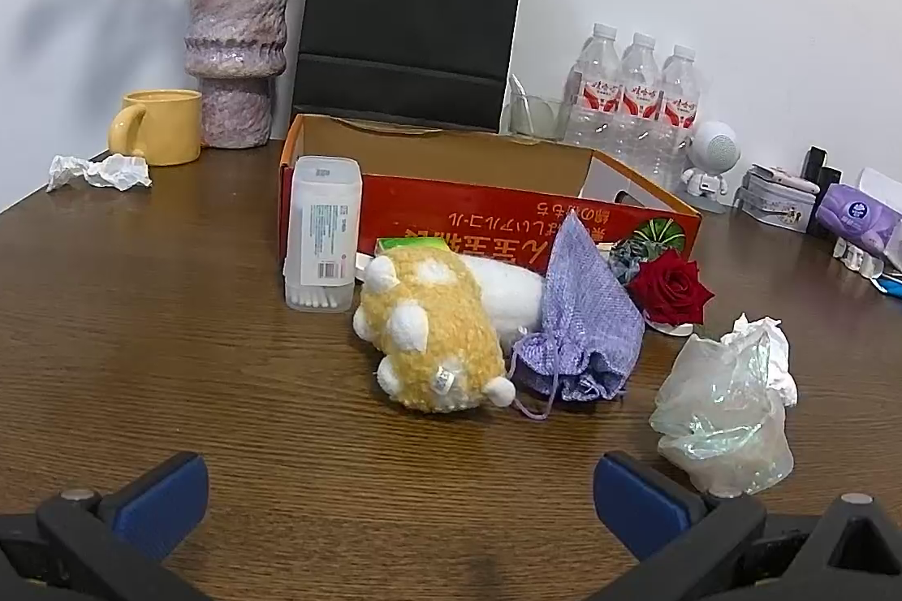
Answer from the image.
**need width of the yellow-and-white plush toy seen at (420, 311)**
Roughly 5.3 centimetres.

